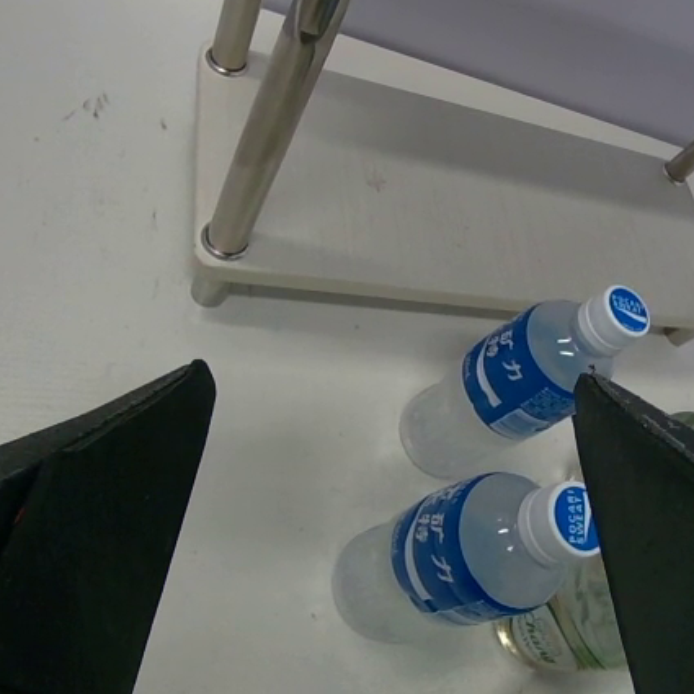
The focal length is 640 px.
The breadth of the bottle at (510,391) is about 62 millimetres.
